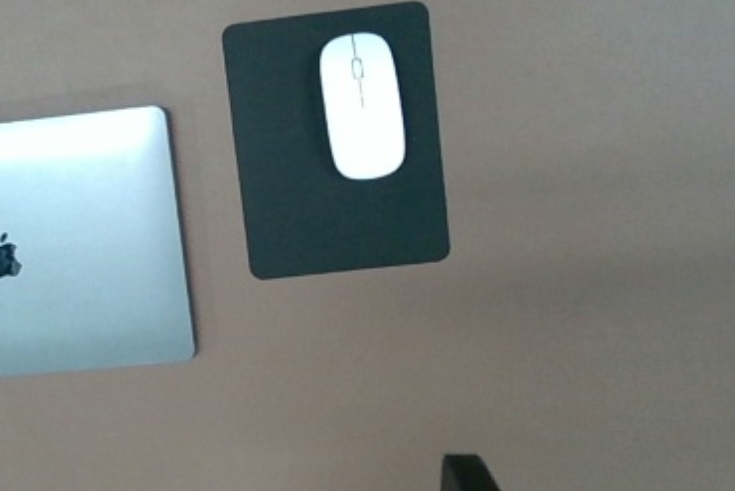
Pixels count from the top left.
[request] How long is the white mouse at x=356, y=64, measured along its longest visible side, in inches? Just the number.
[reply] 4.4
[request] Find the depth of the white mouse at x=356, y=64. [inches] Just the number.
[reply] 23.3
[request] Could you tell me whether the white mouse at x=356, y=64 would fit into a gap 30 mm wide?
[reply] no
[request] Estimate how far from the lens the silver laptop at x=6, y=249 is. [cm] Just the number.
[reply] 63.9
